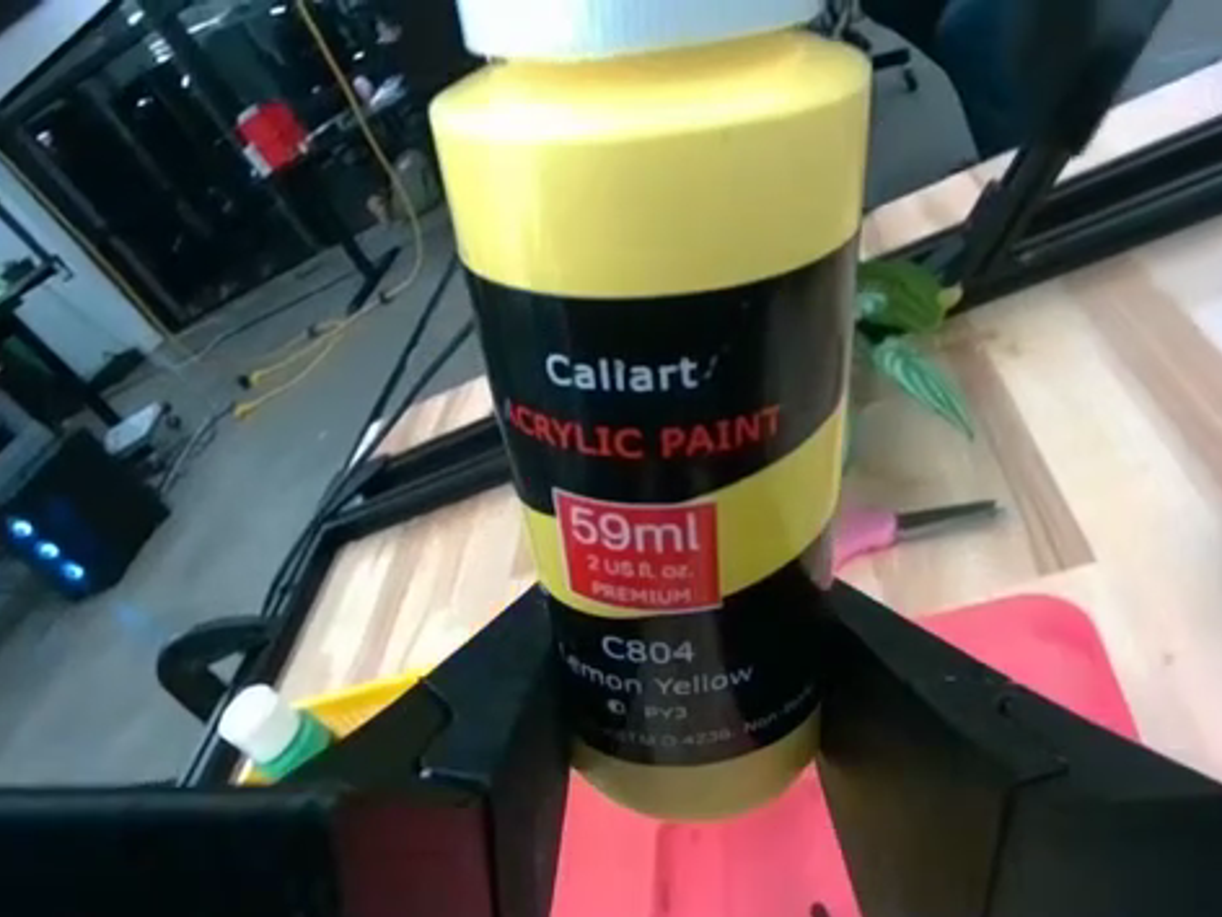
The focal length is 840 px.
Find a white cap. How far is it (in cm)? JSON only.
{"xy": [260, 724], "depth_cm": 36.2}
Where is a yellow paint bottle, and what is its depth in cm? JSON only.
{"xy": [651, 146], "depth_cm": 5.3}
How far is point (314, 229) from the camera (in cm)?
518.8
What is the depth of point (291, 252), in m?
5.276
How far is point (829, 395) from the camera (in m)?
0.070
